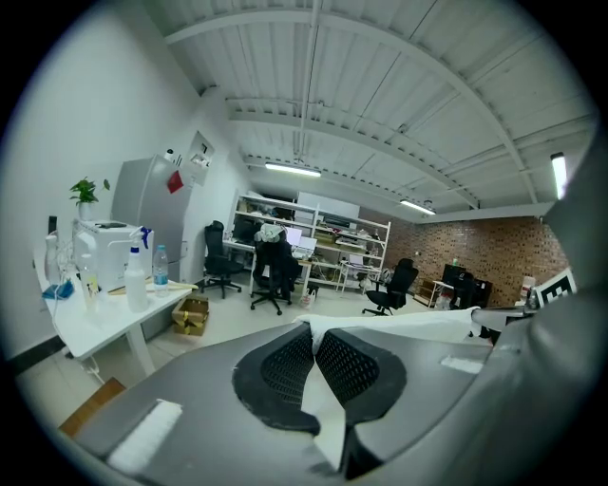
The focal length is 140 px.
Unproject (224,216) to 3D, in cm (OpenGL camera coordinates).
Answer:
(-180.0, 62.7, -282.5)

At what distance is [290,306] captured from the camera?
214.7 cm

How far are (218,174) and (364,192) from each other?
3597 mm

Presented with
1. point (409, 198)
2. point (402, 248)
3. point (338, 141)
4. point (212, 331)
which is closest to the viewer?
point (212, 331)

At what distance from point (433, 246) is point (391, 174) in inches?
101.29

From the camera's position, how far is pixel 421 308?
9.049 ft

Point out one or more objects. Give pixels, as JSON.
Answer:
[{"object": "cloth", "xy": [409, 324]}]

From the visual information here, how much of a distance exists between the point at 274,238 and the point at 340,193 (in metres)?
2.848

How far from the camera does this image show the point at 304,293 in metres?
2.243

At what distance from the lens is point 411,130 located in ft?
4.471

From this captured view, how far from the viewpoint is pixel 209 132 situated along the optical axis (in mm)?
1360

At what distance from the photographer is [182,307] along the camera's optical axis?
1.099m

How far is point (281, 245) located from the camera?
1771mm

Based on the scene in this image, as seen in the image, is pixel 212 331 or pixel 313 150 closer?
pixel 212 331

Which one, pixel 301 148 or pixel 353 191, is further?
pixel 353 191

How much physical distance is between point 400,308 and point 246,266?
3627mm

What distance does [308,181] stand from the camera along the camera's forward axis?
3.657m

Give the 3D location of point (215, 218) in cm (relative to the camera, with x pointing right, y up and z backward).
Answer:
(-172.6, 50.4, -238.1)
